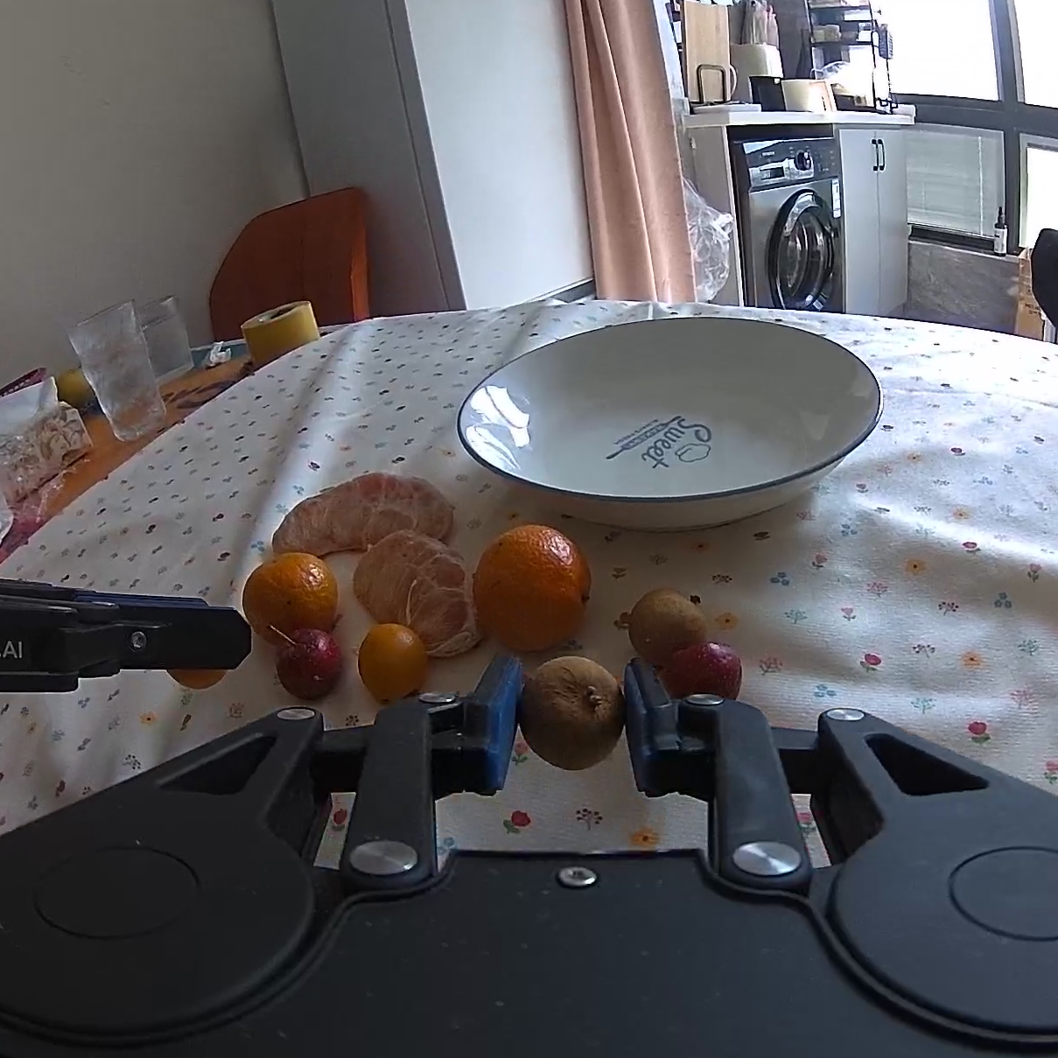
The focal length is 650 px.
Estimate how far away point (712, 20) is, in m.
1.36
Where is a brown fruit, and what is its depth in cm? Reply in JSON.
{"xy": [574, 703], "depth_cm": 11.7}
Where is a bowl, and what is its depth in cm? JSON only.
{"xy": [662, 423], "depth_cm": 35.1}
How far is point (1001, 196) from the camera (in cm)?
203.1
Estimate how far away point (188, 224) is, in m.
1.15
